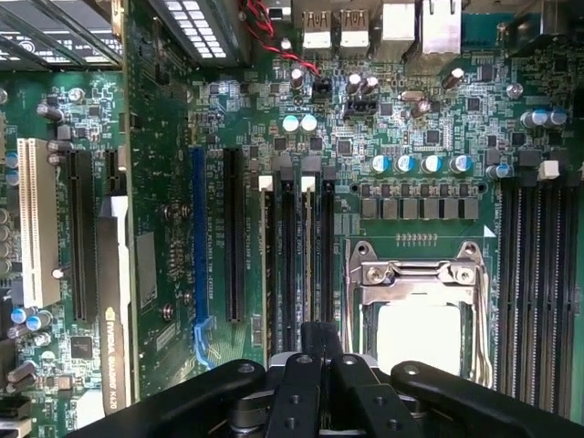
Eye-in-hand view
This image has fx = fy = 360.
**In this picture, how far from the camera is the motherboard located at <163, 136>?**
0.144 m.

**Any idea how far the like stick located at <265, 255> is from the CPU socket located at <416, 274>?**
0.079 m.

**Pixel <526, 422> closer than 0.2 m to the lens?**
Yes.

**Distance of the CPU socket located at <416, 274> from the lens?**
0.185 m.

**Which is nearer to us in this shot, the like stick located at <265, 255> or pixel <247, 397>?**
Pixel <247, 397>.

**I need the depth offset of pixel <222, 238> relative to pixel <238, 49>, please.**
0.025 m.

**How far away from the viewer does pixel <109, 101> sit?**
0.189 m.

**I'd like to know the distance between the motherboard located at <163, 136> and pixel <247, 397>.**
0.103 m.

